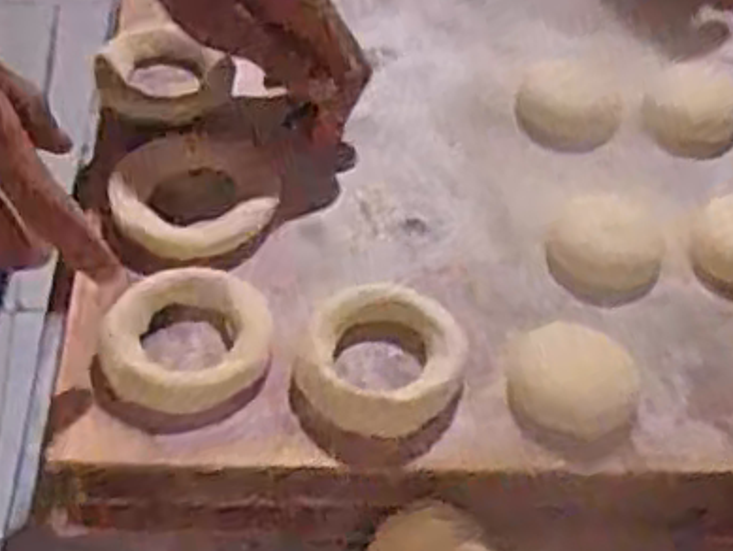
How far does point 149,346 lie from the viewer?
1.676 feet

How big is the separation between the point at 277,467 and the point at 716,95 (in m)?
0.331

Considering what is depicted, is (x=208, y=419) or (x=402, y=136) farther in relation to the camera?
(x=402, y=136)

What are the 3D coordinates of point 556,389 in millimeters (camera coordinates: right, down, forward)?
(85, 51, 519)

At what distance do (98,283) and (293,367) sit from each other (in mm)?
91

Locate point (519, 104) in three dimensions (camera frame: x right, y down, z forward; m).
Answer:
(0.085, -0.095, 0.649)

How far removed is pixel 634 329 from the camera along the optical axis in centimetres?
54.6

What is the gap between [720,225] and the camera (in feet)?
1.892

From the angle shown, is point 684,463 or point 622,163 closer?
point 684,463

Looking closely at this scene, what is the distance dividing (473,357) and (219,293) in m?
0.118

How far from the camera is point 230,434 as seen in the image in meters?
0.493

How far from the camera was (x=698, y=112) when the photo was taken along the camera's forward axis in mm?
640

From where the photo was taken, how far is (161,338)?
0.515 metres

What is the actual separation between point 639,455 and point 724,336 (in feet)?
0.284

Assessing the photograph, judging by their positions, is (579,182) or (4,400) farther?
(579,182)

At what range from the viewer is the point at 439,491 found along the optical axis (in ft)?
1.623

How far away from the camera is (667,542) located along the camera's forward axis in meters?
0.503

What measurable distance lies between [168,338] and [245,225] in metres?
0.085

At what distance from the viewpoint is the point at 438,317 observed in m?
0.526

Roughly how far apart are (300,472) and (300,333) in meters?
0.066

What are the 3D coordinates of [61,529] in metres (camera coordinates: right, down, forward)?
(-0.128, 0.106, 0.484)
